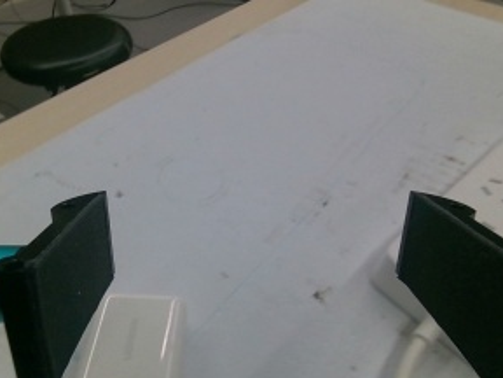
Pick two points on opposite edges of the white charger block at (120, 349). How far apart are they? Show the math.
Real size ≈ 4.5 cm
Opposite edges: (85, 346), (180, 355)
Apparent size = sqrt((180 - 85)^2 + (355 - 346)^2) = 95 px
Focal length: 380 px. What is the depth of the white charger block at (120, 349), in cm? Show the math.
Depth = focal length * real size / apparent size = 380 * 4.5 / 95 = 18.0 cm
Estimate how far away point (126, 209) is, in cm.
26.7
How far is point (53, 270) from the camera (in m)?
0.074
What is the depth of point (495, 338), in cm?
7.2
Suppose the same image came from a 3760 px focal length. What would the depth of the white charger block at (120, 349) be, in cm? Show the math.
Depth = focal length * real size / apparent size = 3760 * 4.5 / 95 = 178.1 cm
